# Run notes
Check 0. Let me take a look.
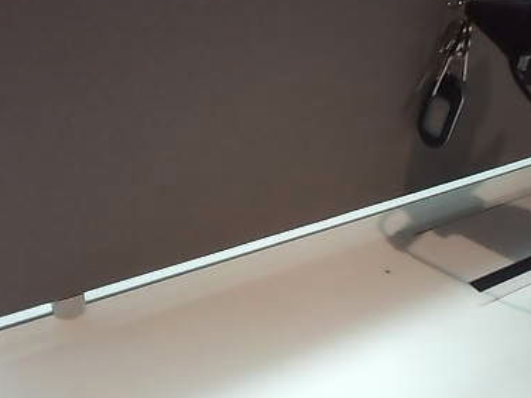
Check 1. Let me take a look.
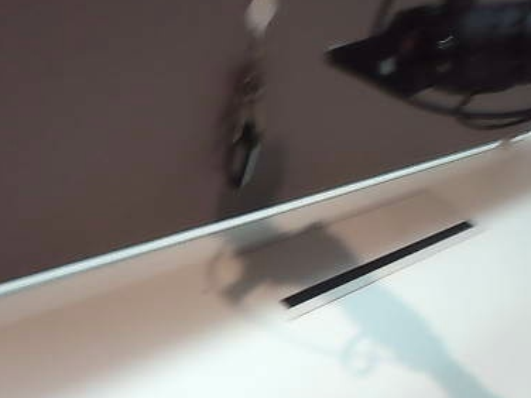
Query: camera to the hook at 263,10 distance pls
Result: 58.1 cm
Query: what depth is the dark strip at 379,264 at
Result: 74.4 cm
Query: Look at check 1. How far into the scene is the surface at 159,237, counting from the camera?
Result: 65.3 cm
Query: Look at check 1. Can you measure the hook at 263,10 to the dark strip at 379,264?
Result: 32.1 cm
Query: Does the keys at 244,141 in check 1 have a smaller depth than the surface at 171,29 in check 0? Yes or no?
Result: No
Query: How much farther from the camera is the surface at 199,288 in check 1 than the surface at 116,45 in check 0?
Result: 24.5 cm
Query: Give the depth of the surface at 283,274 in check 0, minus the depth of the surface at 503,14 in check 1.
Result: 13.2 cm
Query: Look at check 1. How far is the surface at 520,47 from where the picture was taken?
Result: 41.5 cm
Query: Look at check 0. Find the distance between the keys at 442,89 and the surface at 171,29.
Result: 26.4 cm
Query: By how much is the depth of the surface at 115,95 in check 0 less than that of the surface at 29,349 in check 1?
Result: 12.1 cm
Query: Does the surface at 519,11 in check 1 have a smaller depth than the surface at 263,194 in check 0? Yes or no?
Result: Yes
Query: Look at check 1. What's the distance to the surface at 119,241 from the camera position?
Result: 61.9 cm
